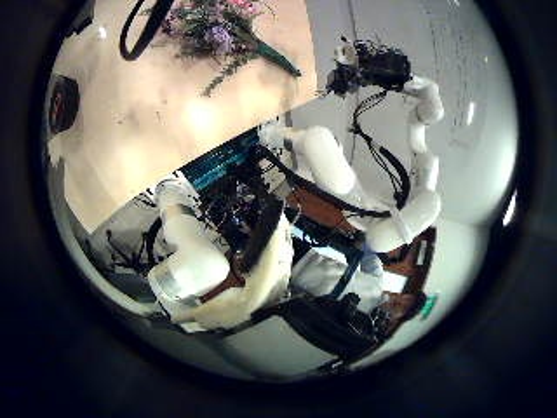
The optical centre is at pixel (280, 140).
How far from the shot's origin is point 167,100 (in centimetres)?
25.4

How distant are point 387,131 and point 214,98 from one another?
48.40 inches

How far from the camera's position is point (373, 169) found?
45.27 inches

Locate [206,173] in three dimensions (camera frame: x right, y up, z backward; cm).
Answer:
(-26.2, -11.1, -42.1)

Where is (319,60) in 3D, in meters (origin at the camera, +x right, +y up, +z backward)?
(0.349, 0.734, -1.040)

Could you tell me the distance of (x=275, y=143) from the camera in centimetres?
54.5

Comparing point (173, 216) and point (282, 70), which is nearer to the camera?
point (173, 216)

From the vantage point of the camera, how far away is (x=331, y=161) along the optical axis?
341mm

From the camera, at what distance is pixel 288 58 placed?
0.519 metres

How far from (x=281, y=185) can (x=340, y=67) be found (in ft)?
6.003

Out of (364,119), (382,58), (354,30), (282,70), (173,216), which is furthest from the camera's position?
(364,119)

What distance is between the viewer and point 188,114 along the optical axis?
11.98 inches

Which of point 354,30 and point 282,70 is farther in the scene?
point 354,30

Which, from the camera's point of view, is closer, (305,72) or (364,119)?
(305,72)

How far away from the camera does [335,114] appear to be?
119.9 centimetres

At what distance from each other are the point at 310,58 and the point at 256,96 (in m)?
0.429

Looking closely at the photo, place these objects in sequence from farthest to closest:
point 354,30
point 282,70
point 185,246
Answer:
point 354,30 > point 282,70 > point 185,246

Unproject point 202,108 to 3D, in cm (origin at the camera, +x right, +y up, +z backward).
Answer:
(-21.8, 9.2, -33.0)

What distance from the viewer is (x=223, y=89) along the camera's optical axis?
36.0cm

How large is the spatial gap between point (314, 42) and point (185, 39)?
1.112m

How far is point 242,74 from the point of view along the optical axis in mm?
393

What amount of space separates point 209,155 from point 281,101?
357 millimetres

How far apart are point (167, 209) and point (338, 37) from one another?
1.380 meters
